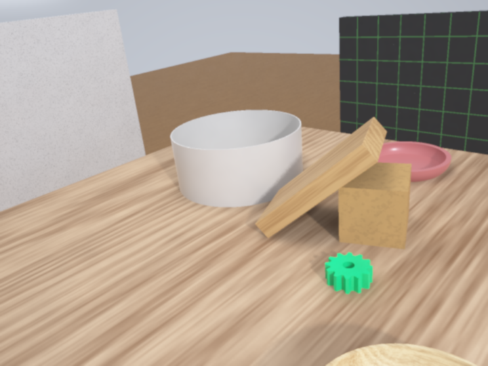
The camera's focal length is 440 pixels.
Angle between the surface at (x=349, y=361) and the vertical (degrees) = 17
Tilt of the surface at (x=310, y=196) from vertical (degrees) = 0
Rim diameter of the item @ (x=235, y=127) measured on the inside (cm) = 13.8
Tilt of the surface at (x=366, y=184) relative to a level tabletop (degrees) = 0
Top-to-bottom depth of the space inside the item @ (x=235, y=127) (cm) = 5.3
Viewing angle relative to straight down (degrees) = 66
